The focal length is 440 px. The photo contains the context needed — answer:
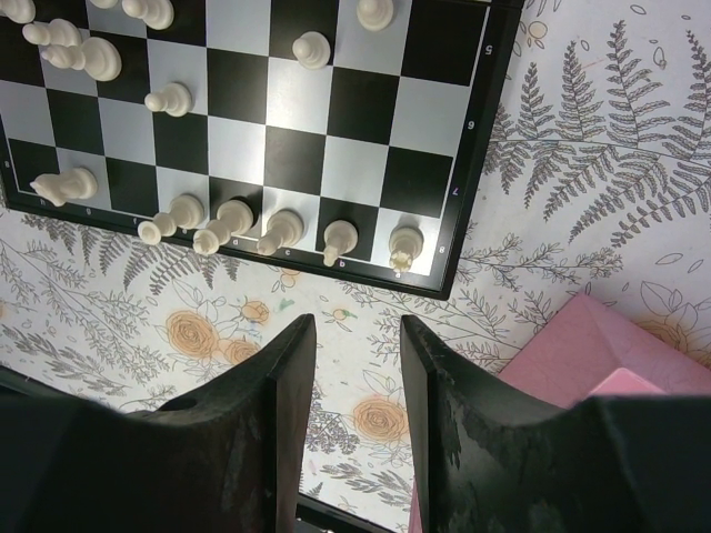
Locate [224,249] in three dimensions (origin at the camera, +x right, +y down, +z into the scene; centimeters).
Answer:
(-7.9, -1.3, 25.4)

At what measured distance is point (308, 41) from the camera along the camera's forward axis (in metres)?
0.185

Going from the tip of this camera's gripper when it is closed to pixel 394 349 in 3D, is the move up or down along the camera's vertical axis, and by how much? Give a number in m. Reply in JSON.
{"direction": "down", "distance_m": 0.031}

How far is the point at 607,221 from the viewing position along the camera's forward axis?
22.3cm

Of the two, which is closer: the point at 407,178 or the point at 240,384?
the point at 240,384

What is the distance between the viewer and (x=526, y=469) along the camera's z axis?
0.046 meters

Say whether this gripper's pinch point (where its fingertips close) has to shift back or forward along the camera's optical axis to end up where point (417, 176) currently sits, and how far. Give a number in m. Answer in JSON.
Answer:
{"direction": "forward", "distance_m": 0.067}

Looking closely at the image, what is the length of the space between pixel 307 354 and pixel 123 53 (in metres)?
0.192

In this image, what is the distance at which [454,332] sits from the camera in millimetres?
268

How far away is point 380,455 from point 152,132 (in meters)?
0.264

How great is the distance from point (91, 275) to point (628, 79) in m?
0.342

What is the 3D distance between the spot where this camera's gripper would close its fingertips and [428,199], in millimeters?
97

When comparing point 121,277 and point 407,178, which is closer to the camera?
point 407,178

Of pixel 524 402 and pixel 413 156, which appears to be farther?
pixel 413 156

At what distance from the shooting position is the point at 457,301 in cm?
25.9

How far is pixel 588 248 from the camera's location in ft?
0.758

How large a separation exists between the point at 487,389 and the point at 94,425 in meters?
0.066

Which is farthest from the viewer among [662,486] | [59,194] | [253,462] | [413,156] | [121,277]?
[121,277]

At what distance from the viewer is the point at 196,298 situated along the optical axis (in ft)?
0.968

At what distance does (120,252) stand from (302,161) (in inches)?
6.09

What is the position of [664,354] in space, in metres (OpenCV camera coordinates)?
(0.155, 0.043, 0.219)

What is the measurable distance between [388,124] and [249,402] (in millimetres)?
166

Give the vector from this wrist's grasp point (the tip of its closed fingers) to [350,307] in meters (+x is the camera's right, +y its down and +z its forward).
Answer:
(-0.004, 0.003, 0.126)

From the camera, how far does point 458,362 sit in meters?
0.098

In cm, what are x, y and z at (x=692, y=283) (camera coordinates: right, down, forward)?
(17.6, 0.7, 22.8)

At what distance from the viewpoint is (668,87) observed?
0.637 ft

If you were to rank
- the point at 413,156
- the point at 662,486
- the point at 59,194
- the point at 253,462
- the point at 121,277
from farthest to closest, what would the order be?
the point at 121,277 → the point at 59,194 → the point at 413,156 → the point at 253,462 → the point at 662,486
